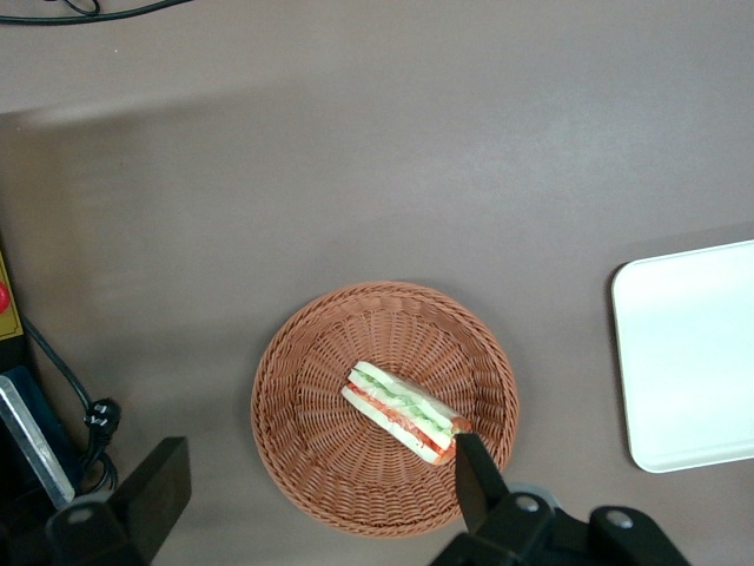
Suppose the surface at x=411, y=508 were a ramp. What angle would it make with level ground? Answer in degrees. 51 deg
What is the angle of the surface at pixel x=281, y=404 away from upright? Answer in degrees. 31 deg
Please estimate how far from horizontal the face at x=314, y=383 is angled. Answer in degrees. 1 deg
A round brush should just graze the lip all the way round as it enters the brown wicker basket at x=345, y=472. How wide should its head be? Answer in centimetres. 27 centimetres
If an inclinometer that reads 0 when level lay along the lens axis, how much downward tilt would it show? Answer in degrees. 85 deg
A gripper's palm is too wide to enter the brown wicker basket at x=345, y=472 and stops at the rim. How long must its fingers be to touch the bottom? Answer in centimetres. 4 centimetres
